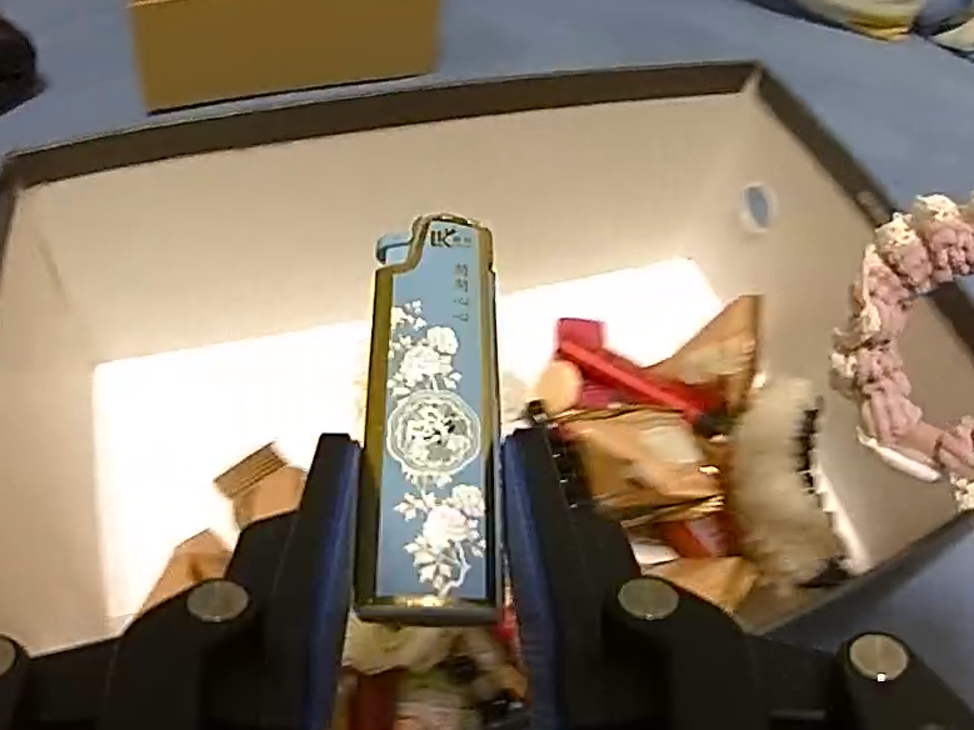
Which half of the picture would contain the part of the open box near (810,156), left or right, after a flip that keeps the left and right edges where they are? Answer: right
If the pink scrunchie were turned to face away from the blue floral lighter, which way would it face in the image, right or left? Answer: right
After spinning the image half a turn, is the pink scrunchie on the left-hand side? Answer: yes
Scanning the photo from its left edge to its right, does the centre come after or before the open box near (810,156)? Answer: before
